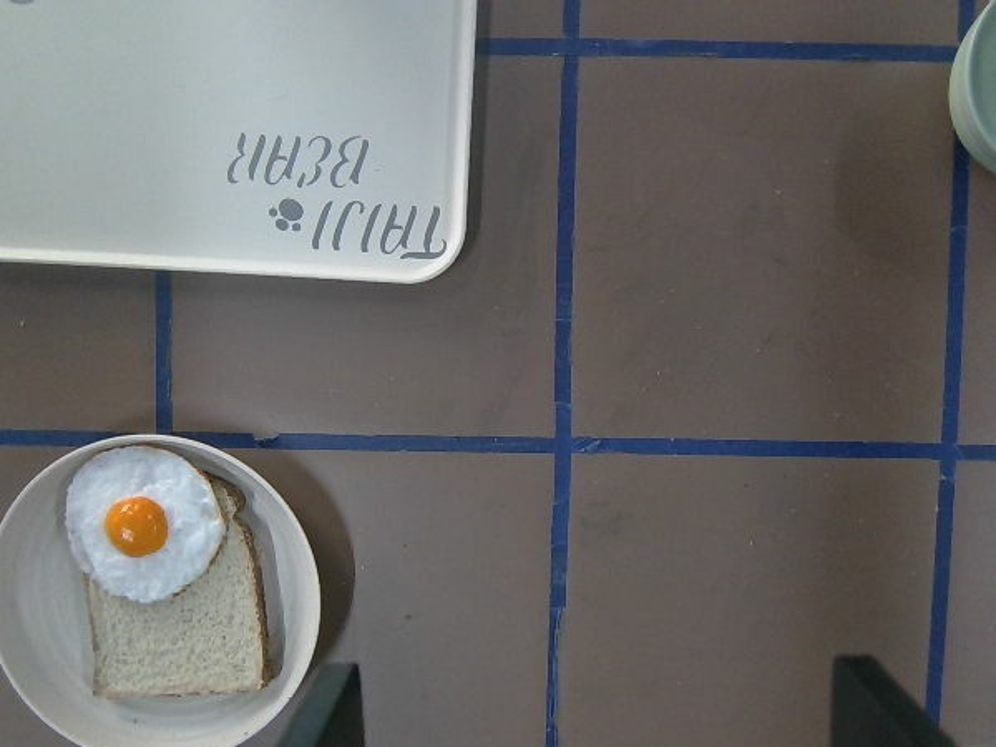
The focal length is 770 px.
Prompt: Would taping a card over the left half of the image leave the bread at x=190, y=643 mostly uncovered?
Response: no

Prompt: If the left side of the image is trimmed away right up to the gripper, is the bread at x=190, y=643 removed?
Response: yes

